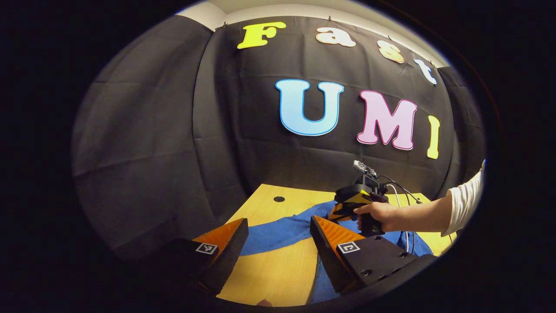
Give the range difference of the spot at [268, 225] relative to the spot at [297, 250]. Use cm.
11.6
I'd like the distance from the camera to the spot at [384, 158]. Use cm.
58.0
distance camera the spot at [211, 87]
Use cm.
58.9
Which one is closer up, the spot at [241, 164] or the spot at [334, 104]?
spot at [334, 104]
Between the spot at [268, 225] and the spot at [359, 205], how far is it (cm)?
31.2
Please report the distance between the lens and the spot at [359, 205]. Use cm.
27.6
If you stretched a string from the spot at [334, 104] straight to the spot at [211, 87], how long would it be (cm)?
63.6
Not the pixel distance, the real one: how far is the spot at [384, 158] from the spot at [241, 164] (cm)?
77.6
